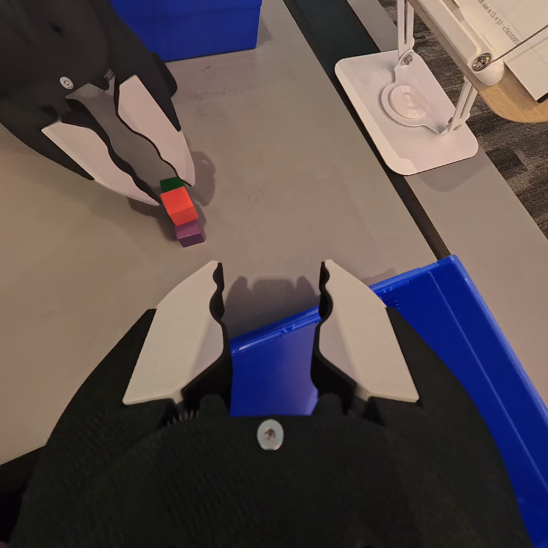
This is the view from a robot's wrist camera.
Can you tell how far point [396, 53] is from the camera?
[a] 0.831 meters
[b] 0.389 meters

[b] 0.389 meters

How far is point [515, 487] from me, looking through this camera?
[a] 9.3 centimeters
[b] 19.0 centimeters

[b] 19.0 centimeters

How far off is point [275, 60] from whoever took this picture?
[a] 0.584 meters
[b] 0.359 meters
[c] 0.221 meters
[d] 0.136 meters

[b] 0.359 meters

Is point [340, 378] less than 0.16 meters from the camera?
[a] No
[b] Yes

[b] Yes

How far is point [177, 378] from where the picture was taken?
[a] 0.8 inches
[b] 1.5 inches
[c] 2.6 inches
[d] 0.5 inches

[c] 2.6 inches

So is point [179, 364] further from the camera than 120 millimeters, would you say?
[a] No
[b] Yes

[a] No

